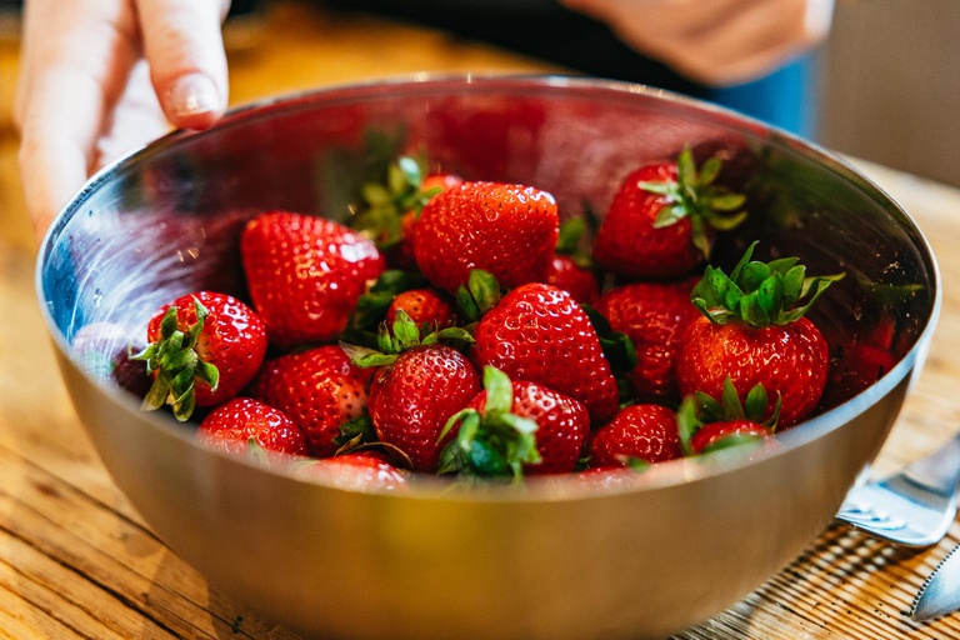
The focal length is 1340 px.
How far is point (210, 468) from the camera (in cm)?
29.5
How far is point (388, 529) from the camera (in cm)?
28.4
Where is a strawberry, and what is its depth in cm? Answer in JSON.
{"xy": [756, 335], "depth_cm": 36.0}
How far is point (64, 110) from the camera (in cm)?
42.6
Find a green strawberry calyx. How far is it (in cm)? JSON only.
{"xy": [759, 291], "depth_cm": 35.7}
